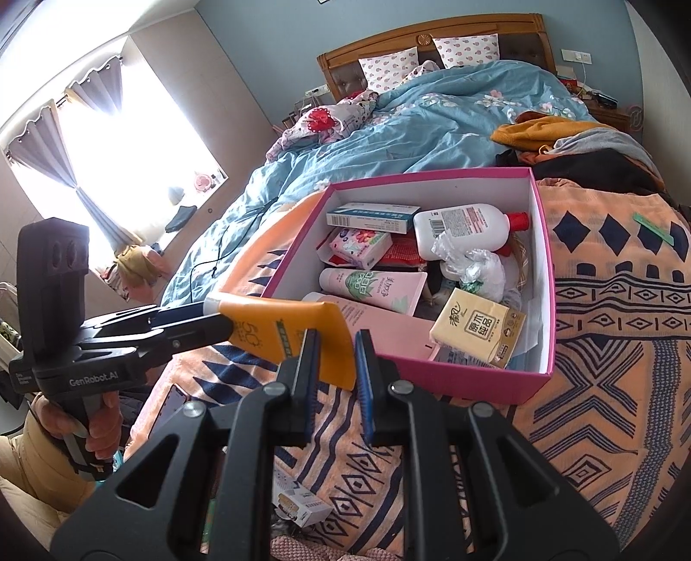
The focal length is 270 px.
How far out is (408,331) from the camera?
0.800 ft

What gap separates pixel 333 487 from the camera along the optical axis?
22.0 centimetres

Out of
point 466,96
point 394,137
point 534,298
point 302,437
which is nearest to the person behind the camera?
point 302,437

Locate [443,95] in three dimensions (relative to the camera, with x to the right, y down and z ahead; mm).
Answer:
(488, -789, 933)

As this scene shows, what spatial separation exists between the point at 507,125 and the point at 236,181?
233.5 cm

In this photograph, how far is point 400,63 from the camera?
52.62 inches

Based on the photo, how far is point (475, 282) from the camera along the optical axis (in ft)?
0.746

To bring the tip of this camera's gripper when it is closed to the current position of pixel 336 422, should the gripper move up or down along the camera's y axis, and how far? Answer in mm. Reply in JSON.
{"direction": "down", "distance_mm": 138}

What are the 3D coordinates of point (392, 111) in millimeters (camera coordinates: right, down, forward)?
(282, -779, 1117)

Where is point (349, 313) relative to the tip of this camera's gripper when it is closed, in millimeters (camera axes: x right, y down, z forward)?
(14, 9, 147)

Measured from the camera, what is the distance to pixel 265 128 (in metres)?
2.513

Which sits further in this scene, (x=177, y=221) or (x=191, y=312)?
(x=177, y=221)

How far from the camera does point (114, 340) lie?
108mm

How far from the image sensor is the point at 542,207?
19.4 centimetres

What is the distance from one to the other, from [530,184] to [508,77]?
1.222m

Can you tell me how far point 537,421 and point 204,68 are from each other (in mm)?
3029

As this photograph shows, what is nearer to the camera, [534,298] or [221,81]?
[534,298]

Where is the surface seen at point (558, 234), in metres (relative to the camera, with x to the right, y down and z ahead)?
(0.315, -0.050, 0.273)

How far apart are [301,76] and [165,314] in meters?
2.547

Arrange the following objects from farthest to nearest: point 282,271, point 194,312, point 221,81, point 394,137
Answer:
point 221,81
point 394,137
point 282,271
point 194,312

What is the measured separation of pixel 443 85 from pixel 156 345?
142.0cm

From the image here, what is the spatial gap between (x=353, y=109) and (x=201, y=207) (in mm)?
1621

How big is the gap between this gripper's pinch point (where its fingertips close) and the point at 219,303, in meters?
0.088

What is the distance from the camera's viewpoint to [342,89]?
5.945 feet

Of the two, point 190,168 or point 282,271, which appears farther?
point 190,168

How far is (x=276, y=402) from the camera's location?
0.073 m

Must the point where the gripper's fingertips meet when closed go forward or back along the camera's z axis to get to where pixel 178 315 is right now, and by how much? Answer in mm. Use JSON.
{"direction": "forward", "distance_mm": 49}
